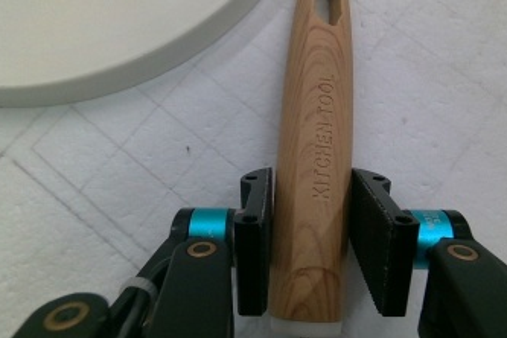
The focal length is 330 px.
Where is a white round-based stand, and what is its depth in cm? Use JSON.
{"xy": [57, 51], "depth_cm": 10.9}
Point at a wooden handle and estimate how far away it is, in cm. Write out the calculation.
Pixel: (314, 148)
Opposite edges: (304, 322), (323, 22)
Span in the image = √((323 - 304)² + (322 - 22)²) = 301 px
Physical span ≈ 9.1 cm
Distance from the camera = focal length × physical span / span in the image = 330 × 9.1 / 301 = 10.0 cm
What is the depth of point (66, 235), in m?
0.109
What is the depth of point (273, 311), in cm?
8.1
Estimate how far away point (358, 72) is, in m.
0.122
